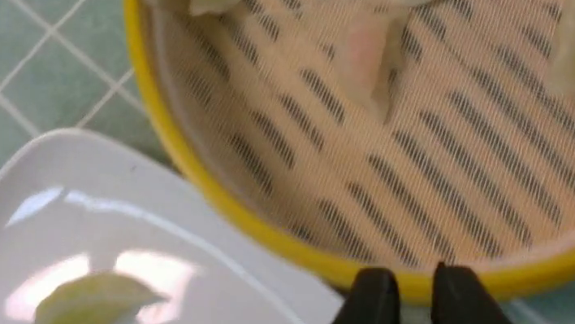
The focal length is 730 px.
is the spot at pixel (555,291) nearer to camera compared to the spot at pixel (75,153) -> Yes
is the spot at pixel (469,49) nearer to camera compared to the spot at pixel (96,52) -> Yes
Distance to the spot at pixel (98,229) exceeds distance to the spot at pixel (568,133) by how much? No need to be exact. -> 6 cm
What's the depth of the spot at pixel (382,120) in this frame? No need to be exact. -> 30 cm
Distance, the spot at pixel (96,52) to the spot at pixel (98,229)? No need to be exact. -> 9 cm
